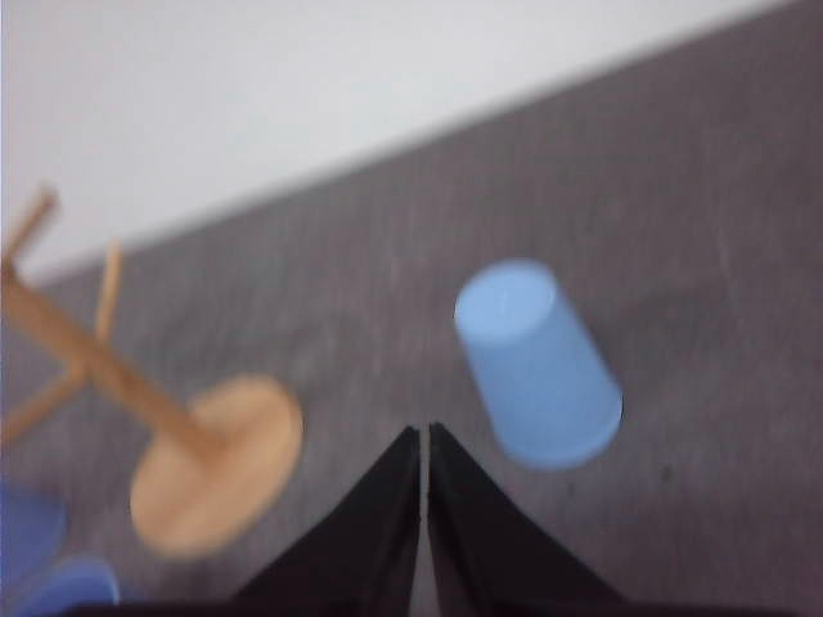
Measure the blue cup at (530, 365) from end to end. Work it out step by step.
Physical size ~ 12.8 cm
Edges: (478, 273), (585, 461)
Apparent size = sqrt((585 - 478)**2 + (461 - 273)**2) = 216 px
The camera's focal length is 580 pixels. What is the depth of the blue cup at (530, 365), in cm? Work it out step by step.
Distance = focal length * physical size / apparent size = 580 * 12.8 / 216 = 34.4 cm
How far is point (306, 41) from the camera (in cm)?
68.7
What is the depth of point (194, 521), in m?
0.422
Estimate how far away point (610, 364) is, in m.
0.389
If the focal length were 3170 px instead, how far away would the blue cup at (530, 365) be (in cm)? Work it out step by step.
Distance = focal length * physical size / apparent size = 3170 * 12.8 / 216 = 187.9 cm
